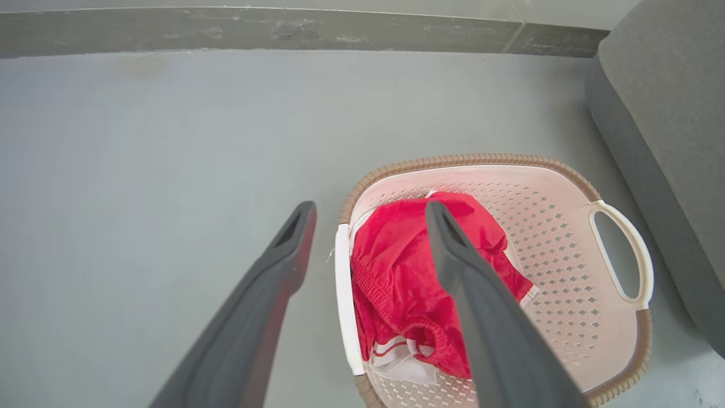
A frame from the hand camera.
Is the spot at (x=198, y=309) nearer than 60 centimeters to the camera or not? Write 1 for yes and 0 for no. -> 1
